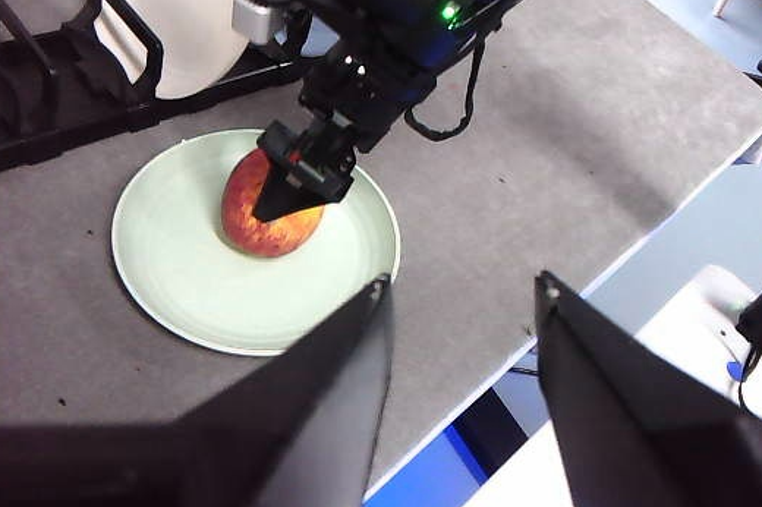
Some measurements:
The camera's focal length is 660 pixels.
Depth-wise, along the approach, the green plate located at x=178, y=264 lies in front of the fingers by 0.305 m.
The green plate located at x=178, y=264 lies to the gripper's left.
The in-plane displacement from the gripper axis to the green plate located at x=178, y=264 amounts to 0.201 m to the left and 0.160 m down.
